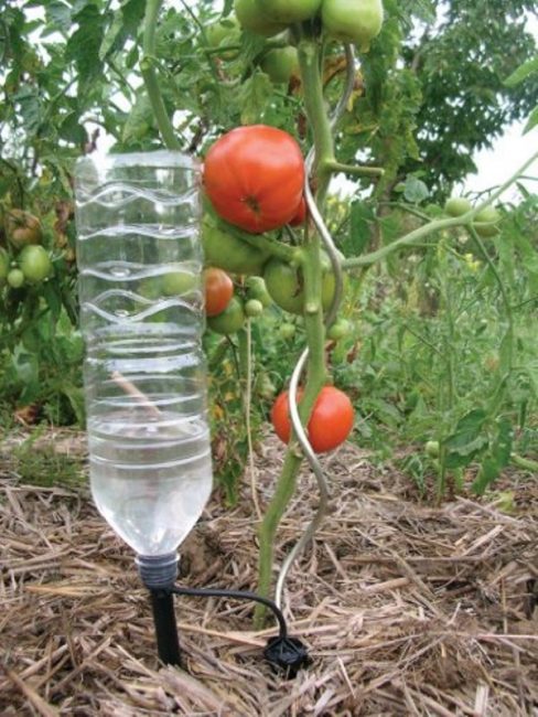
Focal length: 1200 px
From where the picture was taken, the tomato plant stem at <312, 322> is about eight hundred ninety-two millimetres away.
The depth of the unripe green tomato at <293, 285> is eight hundred ninety millimetres.
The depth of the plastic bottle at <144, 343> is nine hundred seventy-five millimetres.
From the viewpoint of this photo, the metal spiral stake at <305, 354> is nine hundred fifty-seven millimetres away.
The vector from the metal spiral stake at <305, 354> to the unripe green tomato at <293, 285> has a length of eighty-five millimetres.
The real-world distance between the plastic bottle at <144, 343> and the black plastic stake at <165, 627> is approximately two hundred twenty-seven millimetres.
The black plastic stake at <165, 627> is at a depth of nine hundred two millimetres.
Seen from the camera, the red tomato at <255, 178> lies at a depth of eight hundred twenty-one millimetres.
